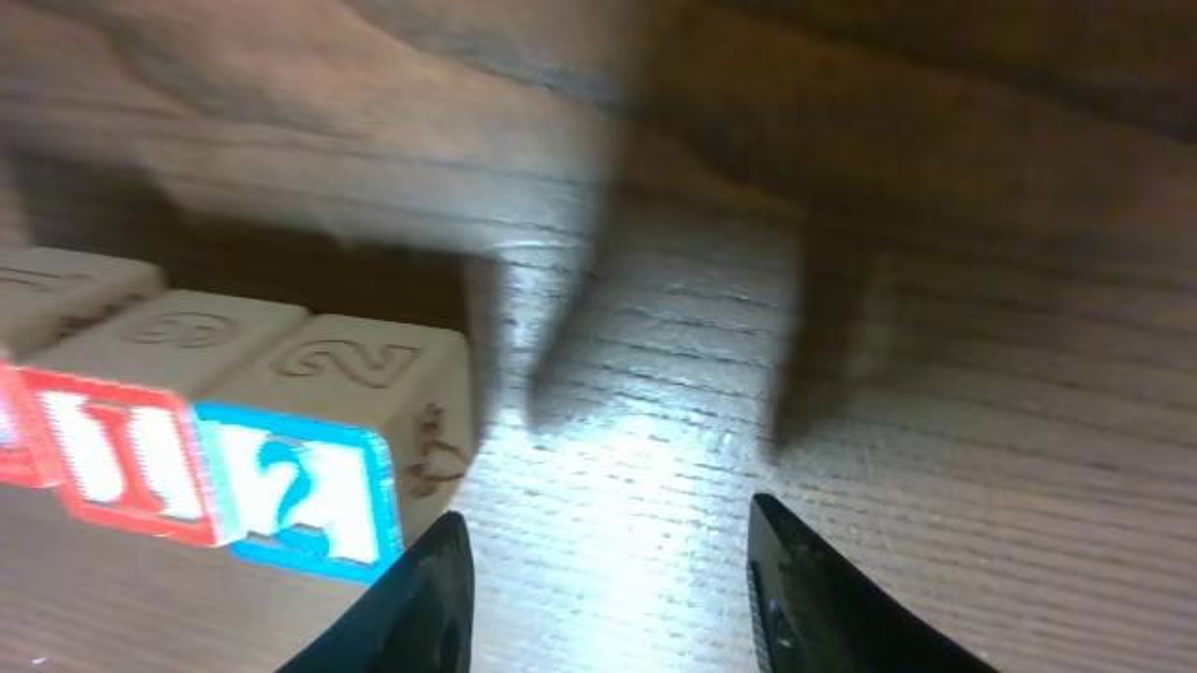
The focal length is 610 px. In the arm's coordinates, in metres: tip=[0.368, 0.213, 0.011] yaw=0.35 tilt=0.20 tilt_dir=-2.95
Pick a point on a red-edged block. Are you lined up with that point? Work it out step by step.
Red-edged block: at (118, 429)
Going straight down, the gripper lands at: (612, 480)
Error right in the picture ~ -0.069 m
Error up in the picture ~ 0.022 m
Picture right, in the arm's axes = (cos(yaw), sin(yaw)) = (cos(0.35), sin(0.35)) = (0.939, 0.343)
Picture up, in the arm's axes = (-sin(yaw), cos(yaw)) = (-0.343, 0.939)
Move = error right * picture right + error up * picture up = -0.069 * (0.939, 0.343) + 0.022 * (-0.343, 0.939) = (-0.072, -0.003) m
Goal = tip + move = (0.368, 0.213) + (-0.072, -0.003) = (0.296, 0.210) m
Length of the move = sqrt((-0.072)**2 + (-0.003)**2) = 0.072 m
Lined up (within 0.02 m)? 0.072 >= 0.02, so no
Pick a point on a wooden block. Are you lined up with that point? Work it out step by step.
Wooden block: at (68, 288)
Going straight down, the gripper lands at: (612, 480)
Error right in the picture ~ -0.090 m
Error up in the picture ~ 0.037 m
Picture right, in the arm's axes = (cos(yaw), sin(yaw)) = (cos(0.35), sin(0.35)) = (0.939, 0.343)
Picture up, in the arm's axes = (-sin(yaw), cos(yaw)) = (-0.343, 0.939)
Move = error right * picture right + error up * picture up = -0.090 * (0.939, 0.343) + 0.037 * (-0.343, 0.939) = (-0.097, 0.004) m
Goal = tip + move = (0.368, 0.213) + (-0.097, 0.004) = (0.271, 0.217) m
Length of the move = sqrt((-0.097)**2 + 0.004**2) = 0.097 m
Lined up (within 0.02 m)? 0.097 >= 0.02, so no
